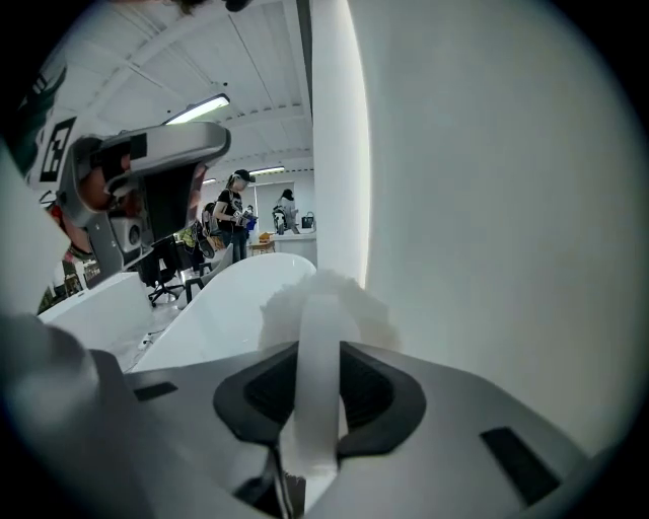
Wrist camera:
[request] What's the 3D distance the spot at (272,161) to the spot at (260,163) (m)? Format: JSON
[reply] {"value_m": 0.356}
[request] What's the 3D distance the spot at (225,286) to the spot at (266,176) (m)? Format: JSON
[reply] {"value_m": 5.546}
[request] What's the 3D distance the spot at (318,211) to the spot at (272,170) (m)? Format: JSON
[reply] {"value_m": 4.525}
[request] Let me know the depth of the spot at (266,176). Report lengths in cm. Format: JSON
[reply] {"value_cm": 504.5}
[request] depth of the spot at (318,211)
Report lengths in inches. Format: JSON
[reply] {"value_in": 18.8}
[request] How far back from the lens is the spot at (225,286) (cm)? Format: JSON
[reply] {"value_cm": 88.0}
